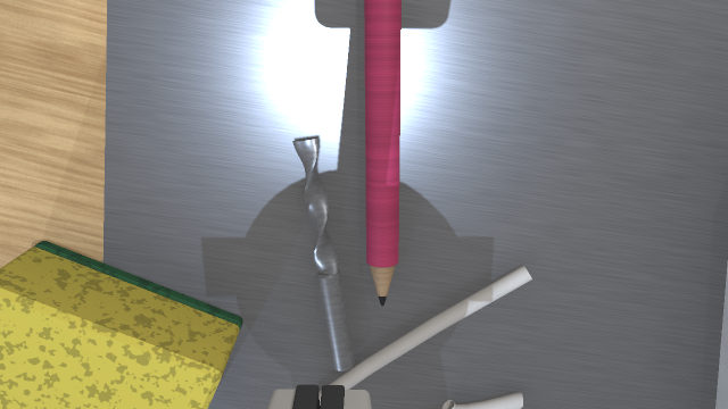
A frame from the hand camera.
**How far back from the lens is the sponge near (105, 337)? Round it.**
19 cm.

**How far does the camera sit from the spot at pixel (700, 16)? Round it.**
20 cm.

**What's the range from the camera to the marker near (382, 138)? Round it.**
20 cm.

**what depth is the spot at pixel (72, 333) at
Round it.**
19 cm.

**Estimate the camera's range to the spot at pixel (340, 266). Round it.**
23 cm.

